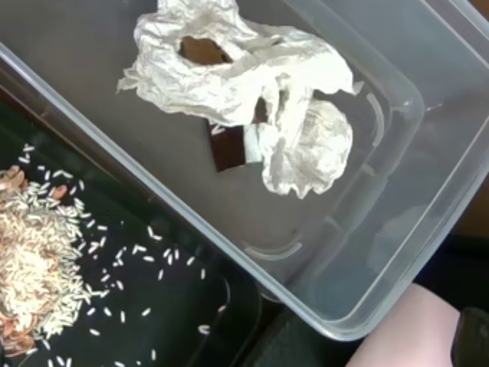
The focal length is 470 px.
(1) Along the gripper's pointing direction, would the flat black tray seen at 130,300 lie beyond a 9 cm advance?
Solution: Yes.
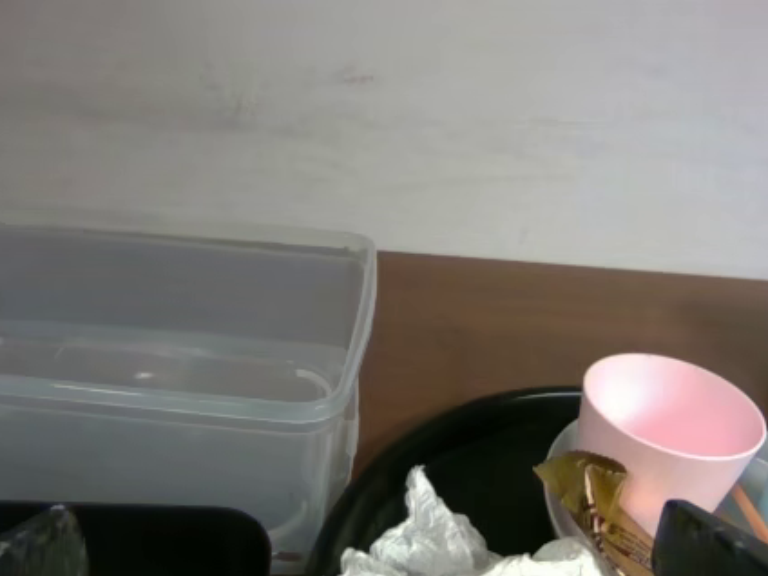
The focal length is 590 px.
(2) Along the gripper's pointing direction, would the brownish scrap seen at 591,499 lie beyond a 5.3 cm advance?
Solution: Yes.
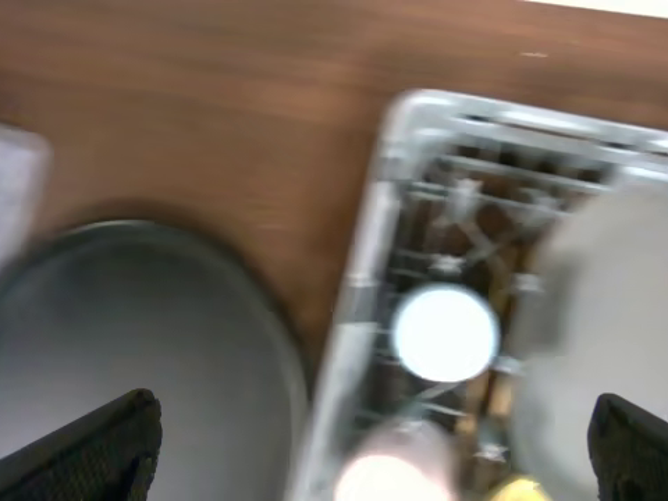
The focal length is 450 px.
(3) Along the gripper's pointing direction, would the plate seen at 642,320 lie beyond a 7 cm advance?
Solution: Yes.
